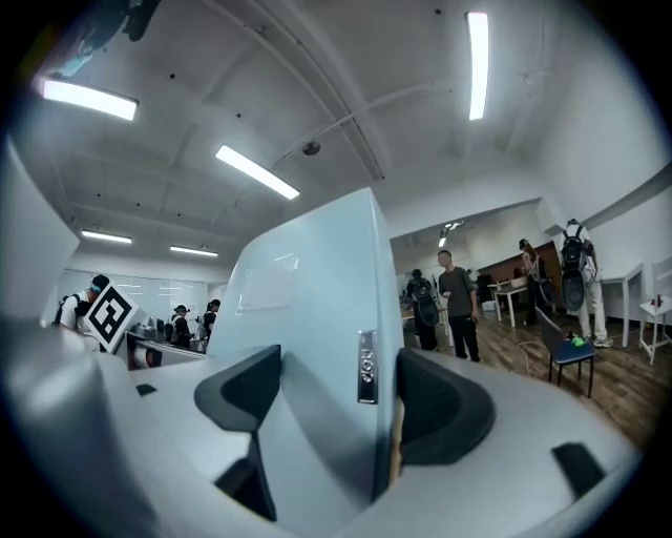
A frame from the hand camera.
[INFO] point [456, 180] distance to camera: 2.26 m
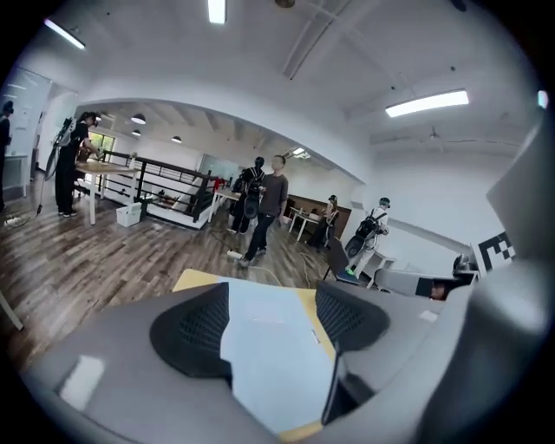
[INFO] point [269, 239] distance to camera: 3.27 m
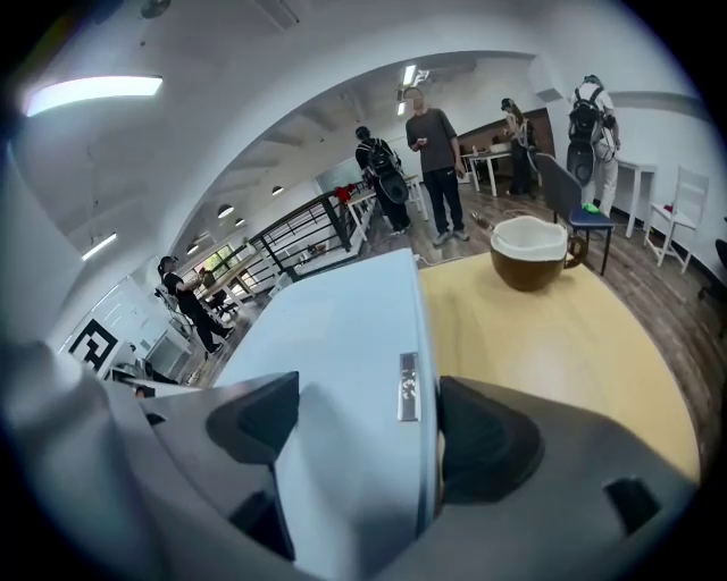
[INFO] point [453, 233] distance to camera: 1.87 m
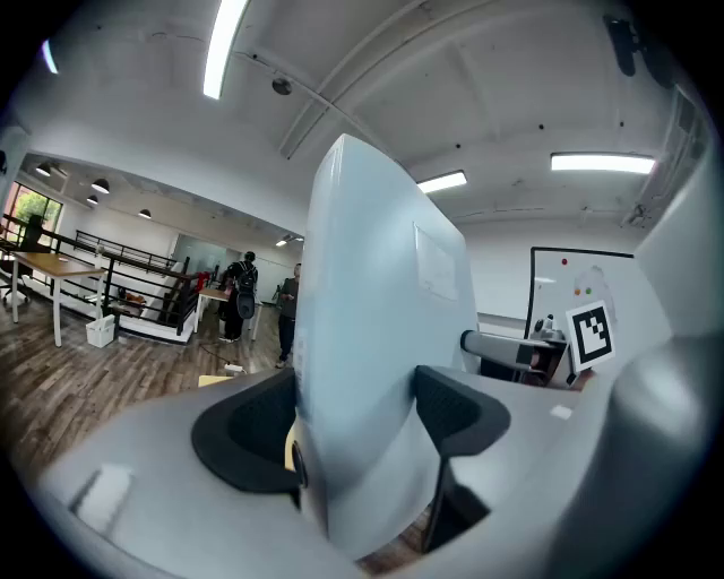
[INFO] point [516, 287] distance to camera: 2.32 m
